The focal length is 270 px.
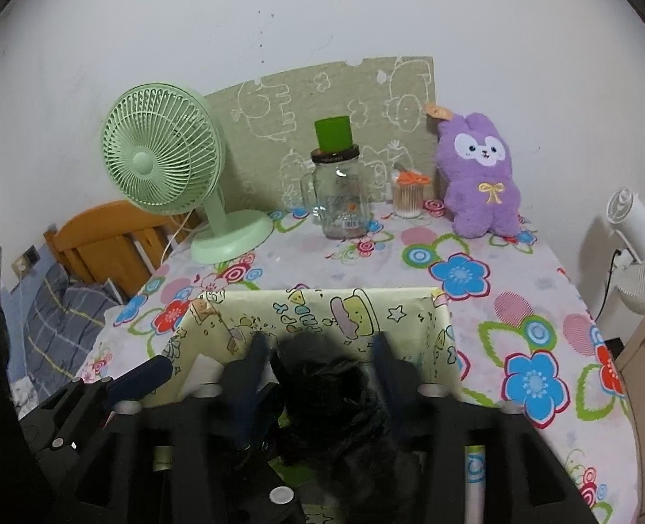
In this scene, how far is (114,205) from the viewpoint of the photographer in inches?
23.81

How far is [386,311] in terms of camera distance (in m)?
0.19

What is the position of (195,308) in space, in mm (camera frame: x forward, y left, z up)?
(206, 105, -38)

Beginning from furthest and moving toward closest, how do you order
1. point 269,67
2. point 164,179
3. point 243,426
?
point 269,67 → point 164,179 → point 243,426

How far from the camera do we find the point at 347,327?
0.20 meters

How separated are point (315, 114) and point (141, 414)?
1.673 ft

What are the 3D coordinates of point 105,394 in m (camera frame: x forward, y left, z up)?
(0.099, 0.117, -0.070)

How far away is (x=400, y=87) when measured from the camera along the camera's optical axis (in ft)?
1.30

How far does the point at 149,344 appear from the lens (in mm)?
310

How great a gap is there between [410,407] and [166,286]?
0.46 metres

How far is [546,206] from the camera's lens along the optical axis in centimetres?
45.1

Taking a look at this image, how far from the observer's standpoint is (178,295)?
39.3cm

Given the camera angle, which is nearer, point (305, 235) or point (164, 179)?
point (164, 179)

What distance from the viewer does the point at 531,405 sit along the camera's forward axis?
0.537 ft

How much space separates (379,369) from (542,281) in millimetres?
332

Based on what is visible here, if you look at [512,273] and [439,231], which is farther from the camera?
[439,231]

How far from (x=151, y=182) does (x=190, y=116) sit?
11.3 cm

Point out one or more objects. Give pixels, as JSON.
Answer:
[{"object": "bag", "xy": [337, 391]}]
